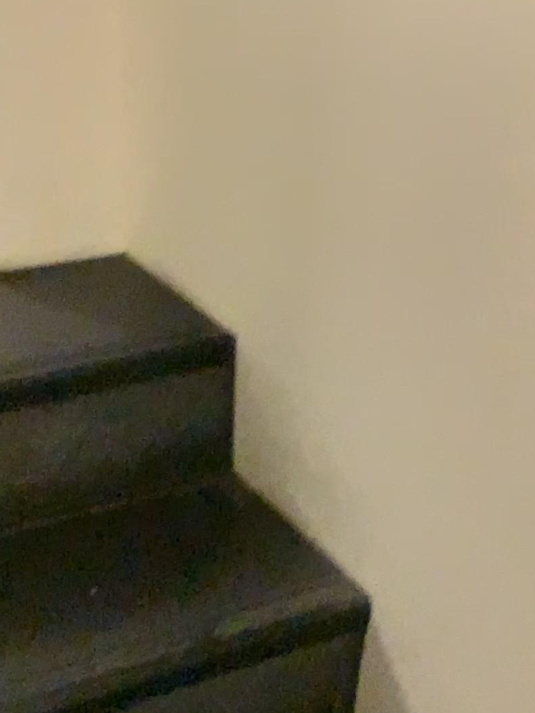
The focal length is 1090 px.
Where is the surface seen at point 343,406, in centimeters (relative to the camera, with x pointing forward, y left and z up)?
(103, -7, -5)

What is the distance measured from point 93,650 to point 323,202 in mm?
452

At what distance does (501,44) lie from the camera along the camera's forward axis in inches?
30.0

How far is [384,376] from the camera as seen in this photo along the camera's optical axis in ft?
3.11

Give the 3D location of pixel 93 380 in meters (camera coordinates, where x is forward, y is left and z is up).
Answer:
(1.12, 0.18, -0.03)

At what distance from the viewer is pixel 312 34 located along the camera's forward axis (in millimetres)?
952

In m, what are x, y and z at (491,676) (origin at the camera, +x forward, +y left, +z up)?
(0.89, -0.18, -0.26)

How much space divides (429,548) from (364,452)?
0.11m

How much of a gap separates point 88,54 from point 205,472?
492 mm

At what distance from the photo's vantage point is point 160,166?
1.24 m

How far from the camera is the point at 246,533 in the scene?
113cm

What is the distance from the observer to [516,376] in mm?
801

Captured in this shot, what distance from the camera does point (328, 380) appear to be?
1046 millimetres

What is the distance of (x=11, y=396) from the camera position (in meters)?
1.08

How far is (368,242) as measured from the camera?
934 millimetres
